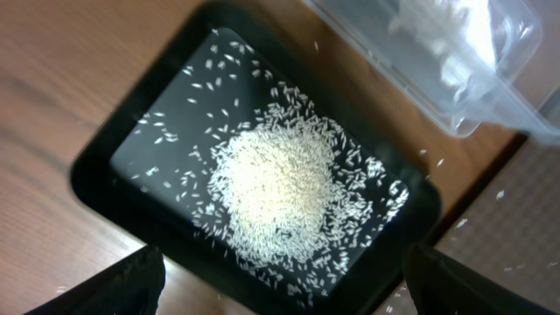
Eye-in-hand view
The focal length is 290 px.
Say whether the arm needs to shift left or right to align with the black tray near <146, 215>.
left
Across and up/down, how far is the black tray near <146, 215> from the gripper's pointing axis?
left: 12.0 centimetres, then down: 8.5 centimetres
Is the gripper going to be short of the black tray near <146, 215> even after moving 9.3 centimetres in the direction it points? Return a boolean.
true
